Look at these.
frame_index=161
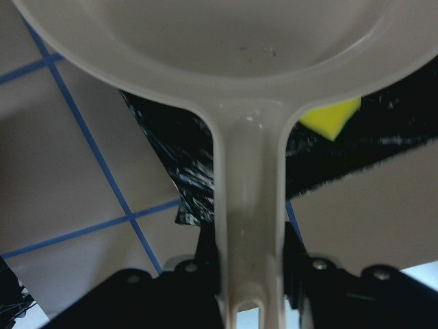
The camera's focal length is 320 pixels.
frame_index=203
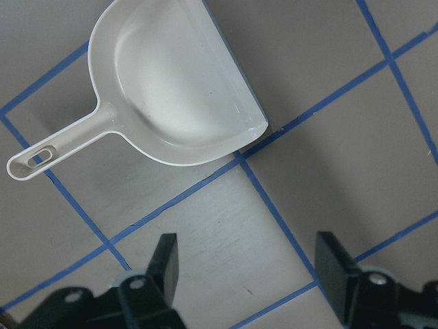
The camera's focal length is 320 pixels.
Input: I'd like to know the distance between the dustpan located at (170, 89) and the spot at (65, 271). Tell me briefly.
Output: 32.5 cm
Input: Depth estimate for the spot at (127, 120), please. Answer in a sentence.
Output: The depth is 42.2 cm.
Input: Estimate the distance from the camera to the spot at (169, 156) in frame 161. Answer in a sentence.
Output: It's 35.0 cm away.
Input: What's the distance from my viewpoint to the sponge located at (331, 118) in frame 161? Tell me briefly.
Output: 35.1 cm, roughly.
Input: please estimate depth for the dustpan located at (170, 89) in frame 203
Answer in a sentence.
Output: That's 42.3 cm.
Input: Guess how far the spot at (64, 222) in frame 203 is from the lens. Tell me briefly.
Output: Roughly 47.3 cm.
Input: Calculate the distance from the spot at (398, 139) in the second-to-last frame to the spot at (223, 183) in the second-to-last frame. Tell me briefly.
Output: Roughly 29.8 cm in a straight line.
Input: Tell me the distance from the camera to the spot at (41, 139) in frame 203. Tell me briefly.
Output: Maybe 44.1 cm.
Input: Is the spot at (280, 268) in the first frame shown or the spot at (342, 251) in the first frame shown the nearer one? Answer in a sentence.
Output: It's the spot at (280, 268) in the first frame shown.
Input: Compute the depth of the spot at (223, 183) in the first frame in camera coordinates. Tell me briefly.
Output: Somewhere near 13.5 cm.
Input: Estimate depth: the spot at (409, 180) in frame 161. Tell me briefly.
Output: Roughly 46.8 cm from the viewpoint.
